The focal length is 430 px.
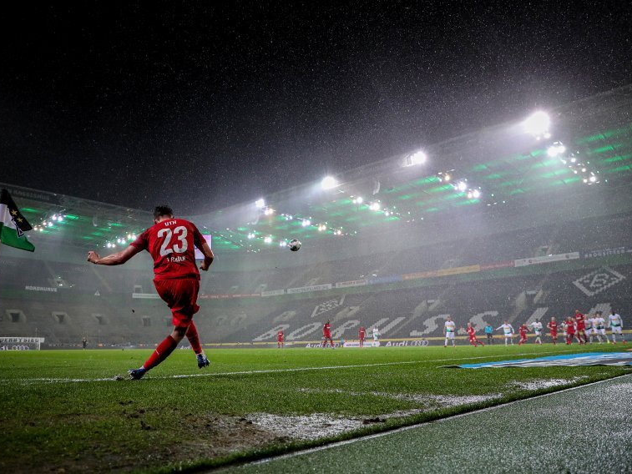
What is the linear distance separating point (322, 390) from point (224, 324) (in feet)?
145

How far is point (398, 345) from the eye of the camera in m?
29.9

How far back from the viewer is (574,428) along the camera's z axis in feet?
7.10

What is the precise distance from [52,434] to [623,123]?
25.9 metres

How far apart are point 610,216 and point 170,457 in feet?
119

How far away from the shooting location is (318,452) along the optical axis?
1.81m

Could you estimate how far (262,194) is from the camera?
31263 mm

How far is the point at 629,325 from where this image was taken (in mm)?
24241

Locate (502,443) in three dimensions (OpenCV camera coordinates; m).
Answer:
(0.83, 0.92, 1.90)

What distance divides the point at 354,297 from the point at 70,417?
39.1 m

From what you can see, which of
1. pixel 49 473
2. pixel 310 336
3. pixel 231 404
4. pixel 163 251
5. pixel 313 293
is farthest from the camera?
pixel 313 293

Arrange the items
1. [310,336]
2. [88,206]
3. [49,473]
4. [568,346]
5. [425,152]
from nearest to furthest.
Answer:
[49,473] < [568,346] < [425,152] < [88,206] < [310,336]

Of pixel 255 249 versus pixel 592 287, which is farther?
pixel 255 249

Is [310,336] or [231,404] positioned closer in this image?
[231,404]

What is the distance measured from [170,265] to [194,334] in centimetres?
106

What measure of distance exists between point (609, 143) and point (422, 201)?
43.8 feet

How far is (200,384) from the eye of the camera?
4.55 metres

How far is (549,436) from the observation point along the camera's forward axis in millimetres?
2013

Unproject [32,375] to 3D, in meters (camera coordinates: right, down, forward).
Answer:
(-3.98, 1.94, 6.11)

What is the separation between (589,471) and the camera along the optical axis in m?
1.46

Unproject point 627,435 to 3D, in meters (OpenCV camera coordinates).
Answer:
(1.44, 0.92, 1.97)

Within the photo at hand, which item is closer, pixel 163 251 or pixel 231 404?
pixel 231 404

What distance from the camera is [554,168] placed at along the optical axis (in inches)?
1119
